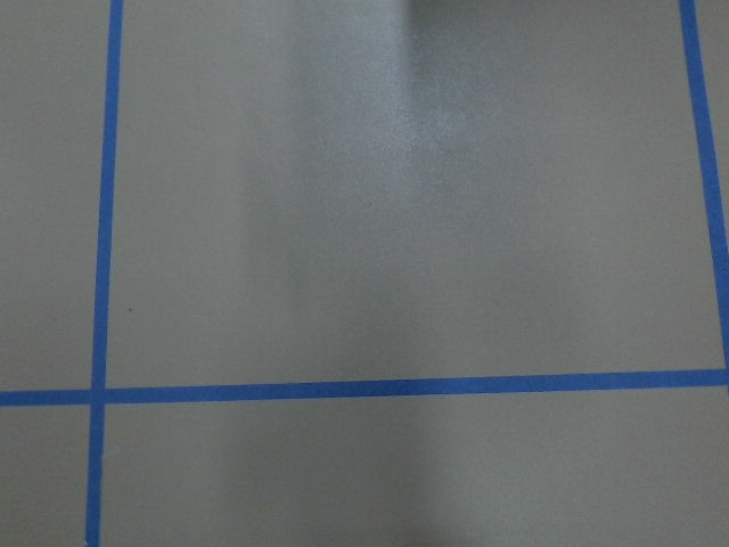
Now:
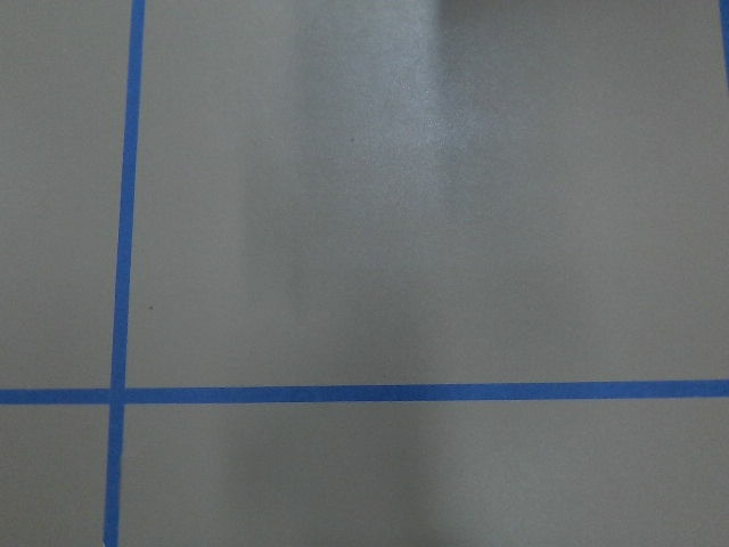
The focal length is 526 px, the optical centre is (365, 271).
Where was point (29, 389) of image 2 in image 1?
[11, 391]
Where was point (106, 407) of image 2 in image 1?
[86, 407]
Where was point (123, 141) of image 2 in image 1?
[102, 147]
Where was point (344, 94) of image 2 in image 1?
[317, 97]
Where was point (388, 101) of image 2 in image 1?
[360, 104]
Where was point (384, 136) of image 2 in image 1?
[356, 138]
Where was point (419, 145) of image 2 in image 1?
[391, 146]
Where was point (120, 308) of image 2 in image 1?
[100, 310]
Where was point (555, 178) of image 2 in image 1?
[522, 176]
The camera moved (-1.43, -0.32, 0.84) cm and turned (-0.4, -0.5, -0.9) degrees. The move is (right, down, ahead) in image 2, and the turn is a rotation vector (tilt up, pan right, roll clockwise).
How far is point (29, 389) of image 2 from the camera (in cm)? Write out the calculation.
Match in image 1: (11, 391)
Lens distortion: small
With the camera's turn undone = (11, 391) rotated by (0.4, 0.5, 0.9) degrees = (16, 381)
Parallax in x = 16 - 29 = -13 px
Pixels from centre = 16 - 365 = -349 px
Depth = (focal length × move right - pixels from centre × move ahead) / parallax = (526 × (-1.43) - (-349) × 0.84) / (-13) = (-752.18 - (-293.16)) / (-13) = -459.02 / (-13) = 35.3 cm
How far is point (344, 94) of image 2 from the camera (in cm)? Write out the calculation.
Match in image 1: (317, 97)
Lens distortion: small
With the camera's turn undone = (317, 97) rotated by (0.4, 0.5, 0.9) degrees = (324, 92)
Parallax in x = 324 - 344 = -20 px
Pixels from centre = 324 - 365 = -41 px
Depth = (focal length × move right - pixels from centre × move ahead) / parallax = (526 × (-1.43) - (-41) × 0.84) / (-20) = (-752.18 - (-34.44)) / (-20) = -717.74 / (-20) = 35.9 cm
